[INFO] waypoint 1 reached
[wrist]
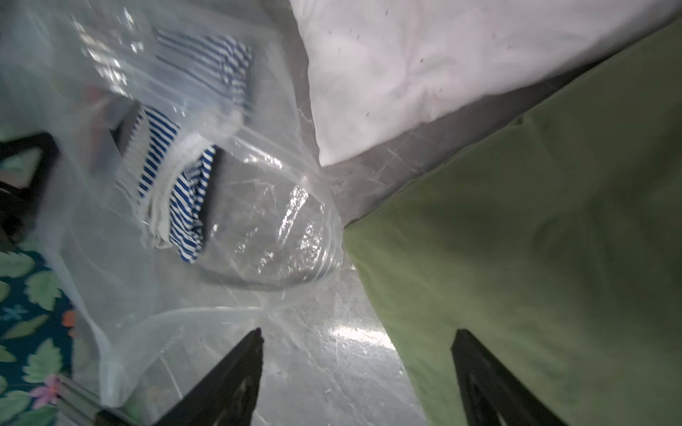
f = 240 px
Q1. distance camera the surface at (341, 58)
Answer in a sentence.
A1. From the lens, the surface at (341, 58) is about 19.6 cm away.

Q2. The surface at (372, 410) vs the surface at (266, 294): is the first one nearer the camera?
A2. yes

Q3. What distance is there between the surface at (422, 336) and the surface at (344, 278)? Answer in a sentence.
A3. distance from the surface at (422, 336) to the surface at (344, 278) is roughly 7.8 cm

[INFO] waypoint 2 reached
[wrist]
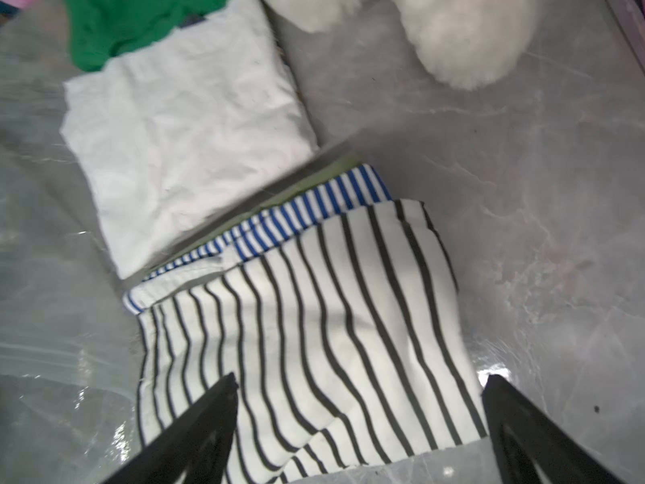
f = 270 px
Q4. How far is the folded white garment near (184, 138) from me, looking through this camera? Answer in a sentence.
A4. The depth of the folded white garment near (184, 138) is 26.2 cm.

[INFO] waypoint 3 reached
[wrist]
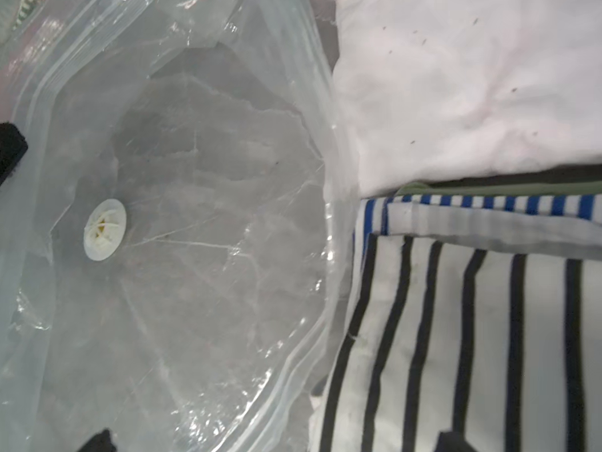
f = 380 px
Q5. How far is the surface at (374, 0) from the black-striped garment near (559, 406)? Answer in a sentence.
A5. The straight-line distance between the surface at (374, 0) and the black-striped garment near (559, 406) is 23.1 cm.

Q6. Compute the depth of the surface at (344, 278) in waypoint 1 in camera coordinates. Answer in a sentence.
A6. The estimated depth of the surface at (344, 278) in waypoint 1 from the camera is 22.1 cm.

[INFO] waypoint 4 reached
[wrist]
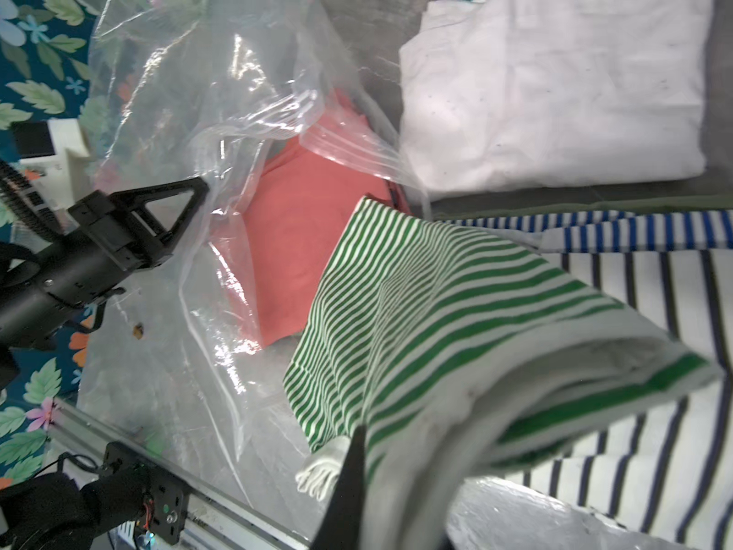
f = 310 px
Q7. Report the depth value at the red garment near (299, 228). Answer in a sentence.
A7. The distance from the camera to the red garment near (299, 228) is 32.8 cm.

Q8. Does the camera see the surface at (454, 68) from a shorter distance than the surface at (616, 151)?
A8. no

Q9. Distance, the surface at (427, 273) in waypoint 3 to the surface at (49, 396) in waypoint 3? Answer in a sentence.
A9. Measured in 3D, the distance from the surface at (427, 273) in waypoint 3 to the surface at (49, 396) in waypoint 3 is 32.3 cm.

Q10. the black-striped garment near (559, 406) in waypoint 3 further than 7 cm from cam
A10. yes

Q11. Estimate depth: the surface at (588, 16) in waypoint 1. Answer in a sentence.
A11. In camera coordinates, the surface at (588, 16) in waypoint 1 has a depth of 13.6 cm.

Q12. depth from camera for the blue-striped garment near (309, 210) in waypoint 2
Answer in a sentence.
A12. The depth of the blue-striped garment near (309, 210) in waypoint 2 is 20.3 cm.

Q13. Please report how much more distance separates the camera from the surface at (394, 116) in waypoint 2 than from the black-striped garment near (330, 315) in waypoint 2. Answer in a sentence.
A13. Measured from the camera, the surface at (394, 116) in waypoint 2 sits behind the black-striped garment near (330, 315) in waypoint 2 by 5.9 cm.

